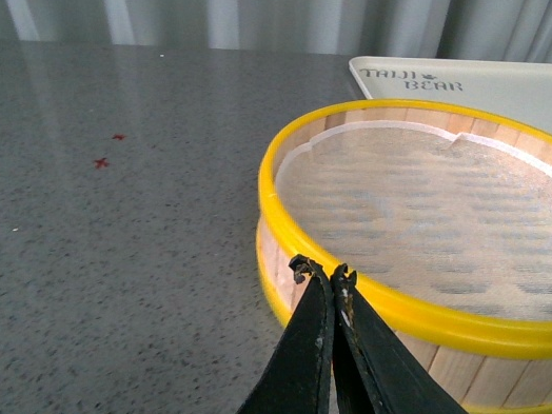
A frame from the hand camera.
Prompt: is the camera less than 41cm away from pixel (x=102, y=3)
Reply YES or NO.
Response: NO.

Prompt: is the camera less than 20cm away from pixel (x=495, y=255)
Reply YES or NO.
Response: NO.

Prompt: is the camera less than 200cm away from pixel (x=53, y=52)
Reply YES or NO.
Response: YES.

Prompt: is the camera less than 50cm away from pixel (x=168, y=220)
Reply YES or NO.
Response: YES.

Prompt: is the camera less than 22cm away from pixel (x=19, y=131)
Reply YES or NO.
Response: NO.

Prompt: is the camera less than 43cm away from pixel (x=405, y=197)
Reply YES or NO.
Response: YES.

